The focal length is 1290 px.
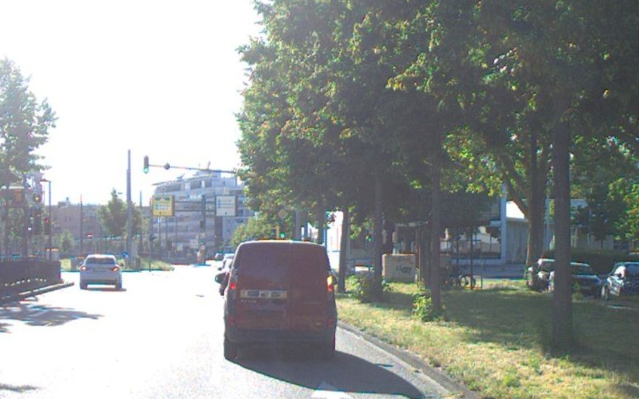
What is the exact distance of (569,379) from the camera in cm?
1556

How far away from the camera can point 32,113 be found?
47.5 meters

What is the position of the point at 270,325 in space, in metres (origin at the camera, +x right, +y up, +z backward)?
(-0.73, -1.80, -19.30)

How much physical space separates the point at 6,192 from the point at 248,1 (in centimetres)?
1479

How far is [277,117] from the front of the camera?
4779 centimetres

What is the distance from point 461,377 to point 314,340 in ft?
11.6

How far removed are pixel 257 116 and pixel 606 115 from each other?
31.6 m

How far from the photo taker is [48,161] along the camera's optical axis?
4826 centimetres

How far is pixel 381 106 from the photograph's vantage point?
27.0 m

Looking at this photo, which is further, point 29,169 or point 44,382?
point 29,169

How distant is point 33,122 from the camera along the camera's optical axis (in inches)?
1905

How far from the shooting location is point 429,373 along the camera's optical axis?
18437 millimetres

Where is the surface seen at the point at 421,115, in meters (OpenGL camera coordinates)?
(2.31, 1.79, -29.15)

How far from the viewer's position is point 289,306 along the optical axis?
1914 centimetres

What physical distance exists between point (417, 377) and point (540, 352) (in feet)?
6.79

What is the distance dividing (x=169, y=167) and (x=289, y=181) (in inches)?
672

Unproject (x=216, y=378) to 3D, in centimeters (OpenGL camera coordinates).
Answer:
(-140, -231, -1740)

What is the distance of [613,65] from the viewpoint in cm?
1910

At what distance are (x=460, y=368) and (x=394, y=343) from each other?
5.68 metres
